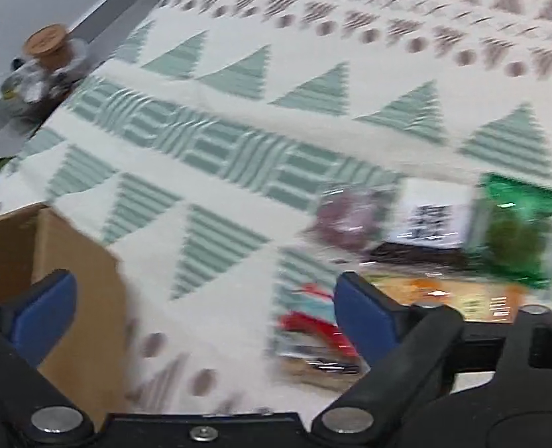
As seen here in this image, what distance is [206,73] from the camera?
442 mm

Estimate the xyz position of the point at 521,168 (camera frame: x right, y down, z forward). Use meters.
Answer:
(0.165, -0.032, 0.300)

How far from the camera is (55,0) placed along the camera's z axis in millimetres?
1257

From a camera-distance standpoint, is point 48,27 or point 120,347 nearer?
point 120,347

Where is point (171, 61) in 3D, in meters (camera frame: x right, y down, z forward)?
(-0.103, -0.161, 0.467)

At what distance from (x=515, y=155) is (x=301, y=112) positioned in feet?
0.552

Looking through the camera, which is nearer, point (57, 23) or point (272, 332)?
point (272, 332)

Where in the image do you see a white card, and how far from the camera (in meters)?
(435, 216), 0.276 meters

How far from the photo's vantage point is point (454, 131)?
1.090ft

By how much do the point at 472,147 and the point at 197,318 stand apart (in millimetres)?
216

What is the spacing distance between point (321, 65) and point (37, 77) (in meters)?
1.015

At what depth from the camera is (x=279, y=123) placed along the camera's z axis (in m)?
0.383

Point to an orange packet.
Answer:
(447, 294)

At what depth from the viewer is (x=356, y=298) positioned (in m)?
0.118

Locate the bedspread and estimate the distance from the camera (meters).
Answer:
(388, 40), 0.404 meters

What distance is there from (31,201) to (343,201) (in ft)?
0.904

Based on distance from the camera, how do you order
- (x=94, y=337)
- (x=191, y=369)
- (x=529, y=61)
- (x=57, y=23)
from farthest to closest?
(x=57, y=23) > (x=529, y=61) > (x=191, y=369) > (x=94, y=337)

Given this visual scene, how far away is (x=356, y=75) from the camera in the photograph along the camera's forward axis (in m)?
0.391

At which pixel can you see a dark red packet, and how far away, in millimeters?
[313, 331], 272 millimeters

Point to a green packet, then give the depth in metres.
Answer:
(517,228), 0.246 metres

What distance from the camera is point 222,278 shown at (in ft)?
1.062

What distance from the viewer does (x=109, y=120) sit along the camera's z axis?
44.1 cm
